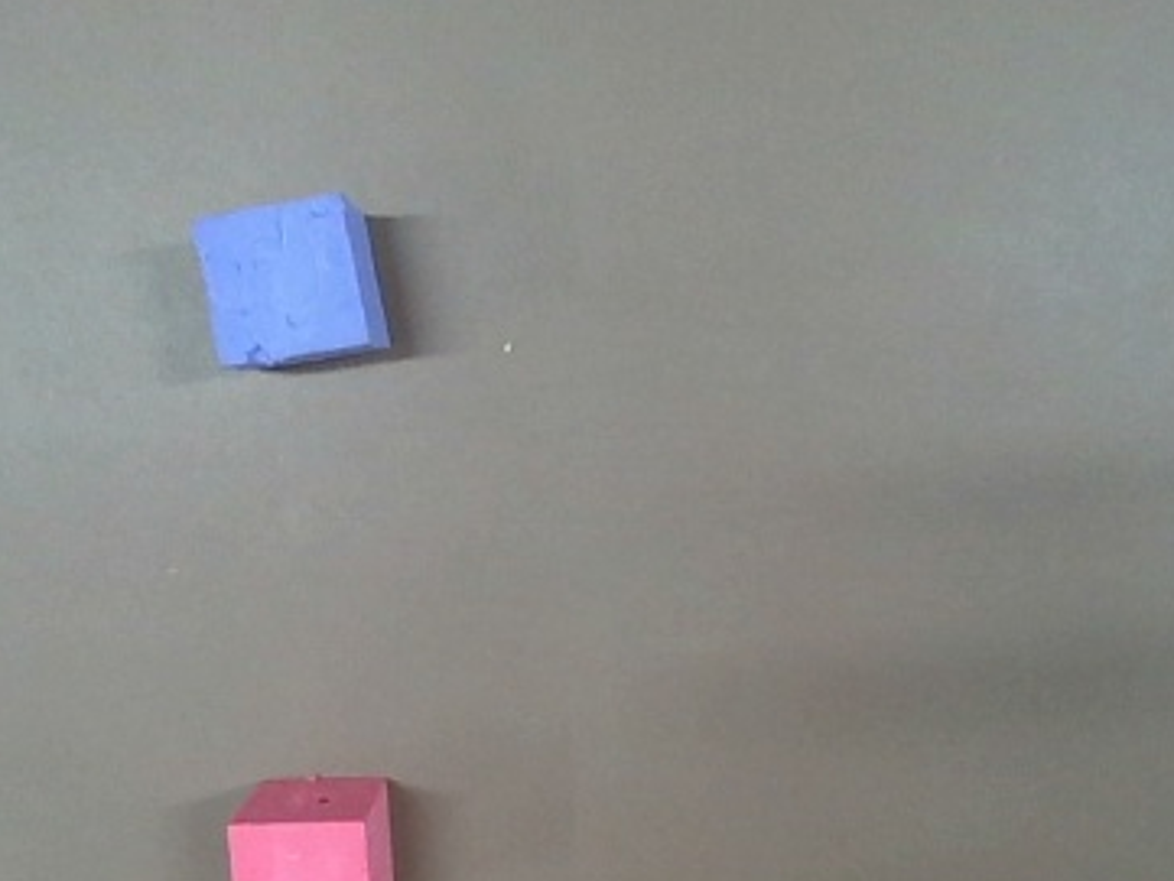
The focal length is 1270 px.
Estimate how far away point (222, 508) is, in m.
0.57
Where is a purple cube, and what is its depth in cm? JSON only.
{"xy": [291, 264], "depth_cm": 49.5}
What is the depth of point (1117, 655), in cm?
58.1
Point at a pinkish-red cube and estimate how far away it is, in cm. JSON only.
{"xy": [313, 866], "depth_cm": 54.1}
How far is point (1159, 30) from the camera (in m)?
0.53
